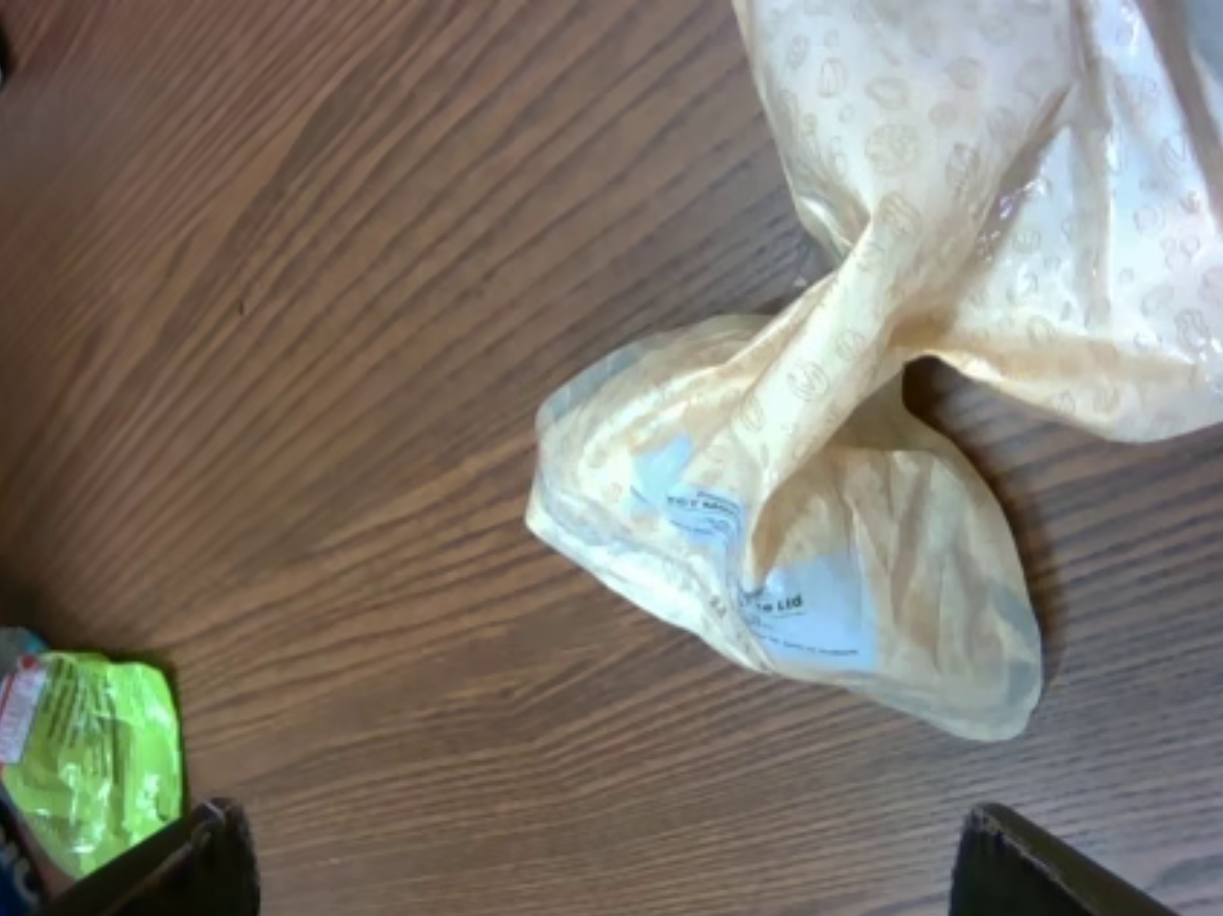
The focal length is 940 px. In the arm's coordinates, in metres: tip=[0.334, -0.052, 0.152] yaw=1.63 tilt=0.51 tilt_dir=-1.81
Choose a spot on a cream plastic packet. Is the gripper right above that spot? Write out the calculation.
Cream plastic packet: at (1123, 215)
Going straight down, the gripper lands at: (860, 557)
Offset right in the image ~ 0.037 m
Offset up in the image ~ 0.065 m
Image right, in the arm's axes = (cos(yaw), sin(yaw)) = (cos(1.63), sin(1.63)) = (-0.059, 0.998)
Image up, in the arm's axes = (-sin(yaw), cos(yaw)) = (-0.998, -0.059)
Move = offset right * image right + offset up * image up = 0.037 * (-0.059, 0.998) + 0.065 * (-0.998, -0.059) = (-0.067, 0.033) m
New position = tip + move = (0.334, -0.052) + (-0.067, 0.033) = (0.267, -0.019) m
Distance to move = sqrt((-0.067)**2 + 0.033**2) = 0.075 m
Lined up (within 0.02 m)? 0.075 >= 0.02, so no
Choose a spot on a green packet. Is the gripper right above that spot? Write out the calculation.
Green packet: at (82, 746)
Going straight down, the gripper lands at: (860, 557)
Offset right in the image ~ -0.342 m
Offset up in the image ~ -0.157 m
Image right, in the arm's axes = (cos(yaw), sin(yaw)) = (cos(1.63), sin(1.63)) = (-0.059, 0.998)
Image up, in the arm's axes = (-sin(yaw), cos(yaw)) = (-0.998, -0.059)
Move = offset right * image right + offset up * image up = -0.342 * (-0.059, 0.998) + (-0.157) * (-0.998, -0.059) = (0.177, -0.332) m
New position = tip + move = (0.334, -0.052) + (0.177, -0.332) = (0.511, -0.384) m
Distance to move = sqrt(0.177**2 + (-0.332)**2) = 0.376 m
Lined up (within 0.02 m)? 0.376 >= 0.02, so no
